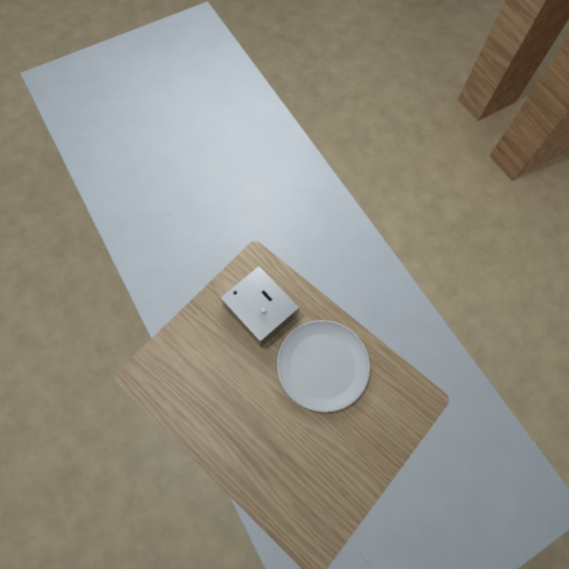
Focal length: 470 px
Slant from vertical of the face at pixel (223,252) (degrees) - 90°
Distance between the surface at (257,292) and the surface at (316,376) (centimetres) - 18.9 centimeters
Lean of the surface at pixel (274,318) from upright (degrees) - 89°
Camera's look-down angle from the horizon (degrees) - 68°
